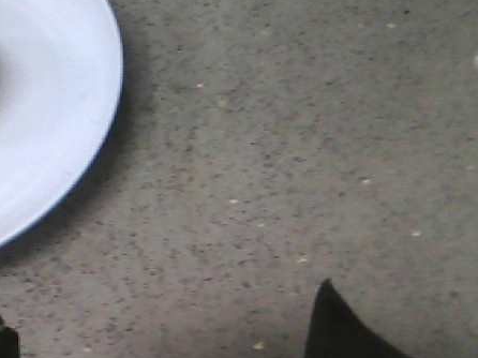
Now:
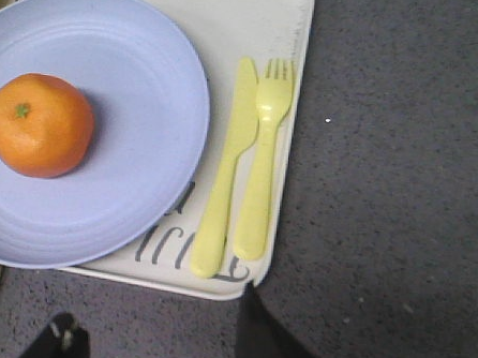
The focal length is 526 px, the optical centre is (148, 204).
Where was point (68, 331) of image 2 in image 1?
on the gripper
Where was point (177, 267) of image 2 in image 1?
out of view
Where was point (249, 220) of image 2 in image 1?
out of view
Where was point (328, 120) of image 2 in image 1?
out of view
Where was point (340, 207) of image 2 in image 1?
out of view
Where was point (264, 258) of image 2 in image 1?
out of view
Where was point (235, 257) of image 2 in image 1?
out of view
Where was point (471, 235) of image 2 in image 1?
out of view
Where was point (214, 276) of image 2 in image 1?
out of view
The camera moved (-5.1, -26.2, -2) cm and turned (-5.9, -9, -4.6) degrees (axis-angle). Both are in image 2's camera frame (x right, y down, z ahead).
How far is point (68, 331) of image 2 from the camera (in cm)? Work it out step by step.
In image 1: it moves with the camera, so can't triangulate
Depth ≈ 10.0 cm
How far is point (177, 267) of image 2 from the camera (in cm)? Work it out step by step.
In image 1: out of view, so can't triangulate
Depth ≈ 36.0 cm
